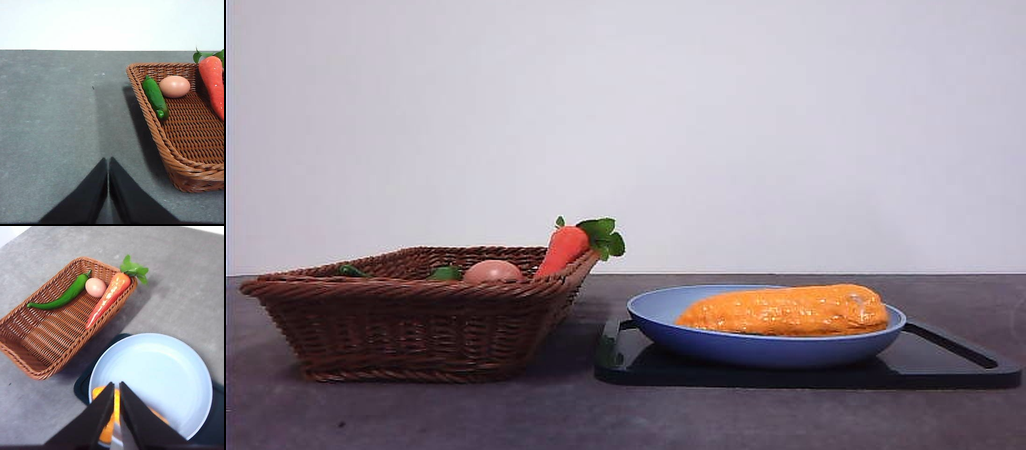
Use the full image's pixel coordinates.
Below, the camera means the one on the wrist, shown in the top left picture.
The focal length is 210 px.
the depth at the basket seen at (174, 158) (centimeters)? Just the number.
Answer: 22.5
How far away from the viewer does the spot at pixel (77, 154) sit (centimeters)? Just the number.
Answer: 31.3
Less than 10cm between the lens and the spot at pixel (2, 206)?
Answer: nope
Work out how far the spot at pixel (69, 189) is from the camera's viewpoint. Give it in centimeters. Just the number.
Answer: 26.2
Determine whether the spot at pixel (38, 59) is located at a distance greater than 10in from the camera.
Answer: yep
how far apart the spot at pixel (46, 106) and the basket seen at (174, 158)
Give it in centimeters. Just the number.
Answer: 28.7
